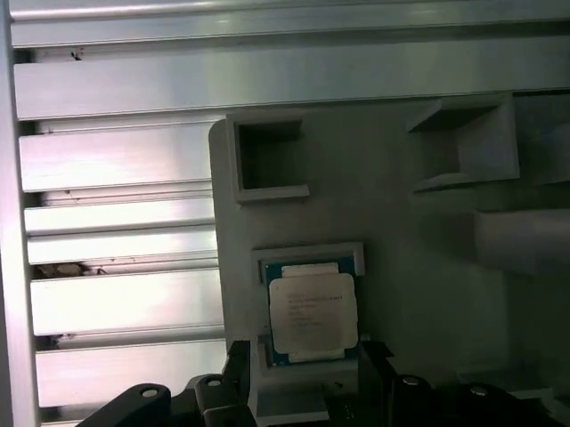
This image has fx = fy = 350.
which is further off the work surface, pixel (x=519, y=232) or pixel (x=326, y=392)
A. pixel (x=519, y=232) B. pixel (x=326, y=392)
A.
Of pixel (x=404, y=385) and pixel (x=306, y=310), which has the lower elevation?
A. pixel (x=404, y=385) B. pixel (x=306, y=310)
B.
